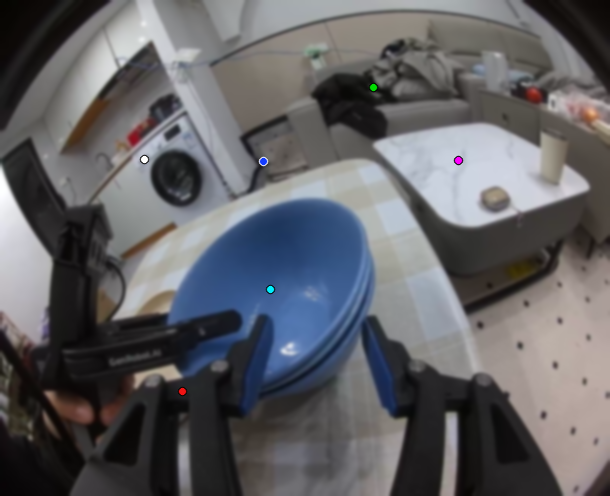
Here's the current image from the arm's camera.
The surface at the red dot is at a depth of 0.07 m.
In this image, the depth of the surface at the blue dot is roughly 2.22 m.
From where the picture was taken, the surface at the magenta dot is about 0.57 m away.
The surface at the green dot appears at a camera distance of 1.40 m.
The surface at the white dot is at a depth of 1.48 m.
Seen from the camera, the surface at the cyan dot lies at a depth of 0.23 m.
